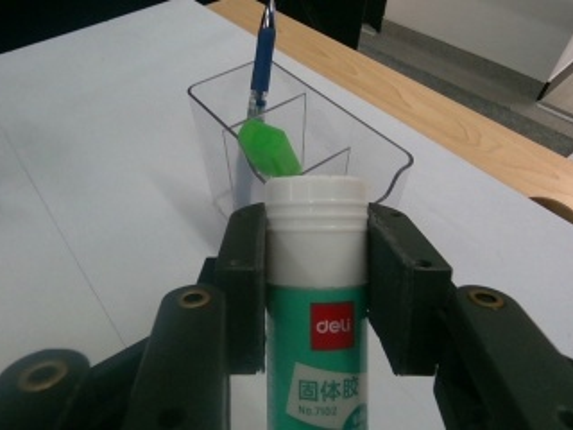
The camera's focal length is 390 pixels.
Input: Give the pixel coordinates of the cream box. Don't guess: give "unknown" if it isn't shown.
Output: unknown
